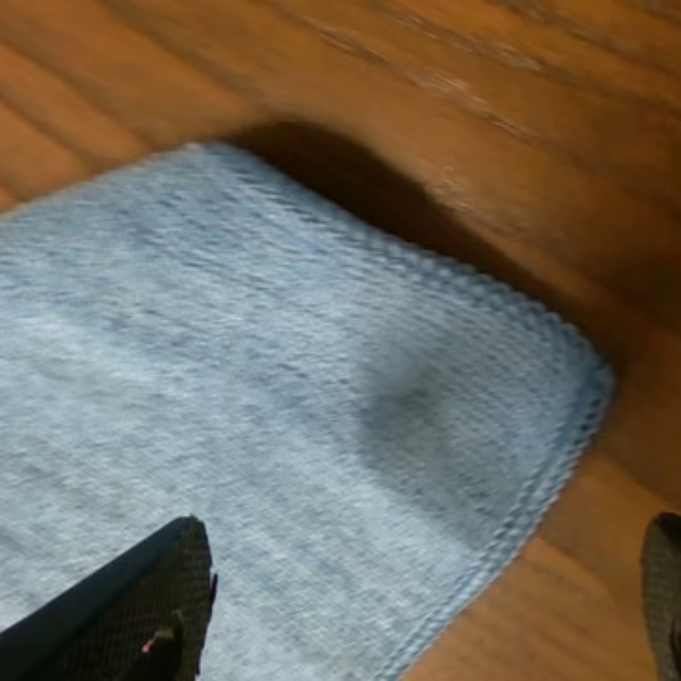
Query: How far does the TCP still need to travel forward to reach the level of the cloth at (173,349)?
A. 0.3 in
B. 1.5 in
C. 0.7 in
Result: B.
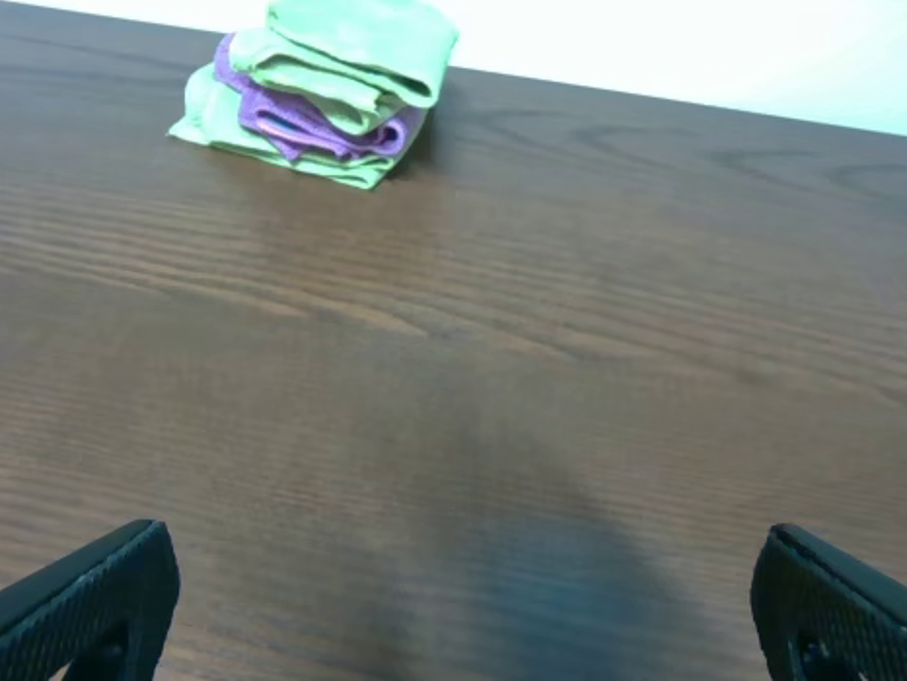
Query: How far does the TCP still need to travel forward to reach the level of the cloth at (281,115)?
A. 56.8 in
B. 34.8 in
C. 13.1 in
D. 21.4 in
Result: C.
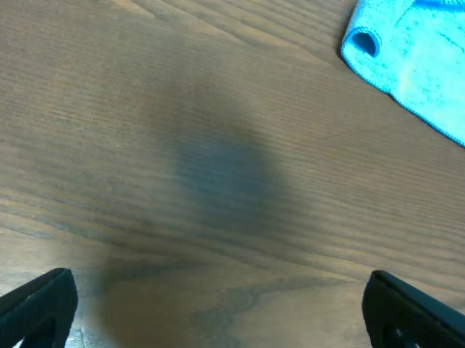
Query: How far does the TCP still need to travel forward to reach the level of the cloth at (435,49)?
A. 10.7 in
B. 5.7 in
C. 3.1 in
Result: A.
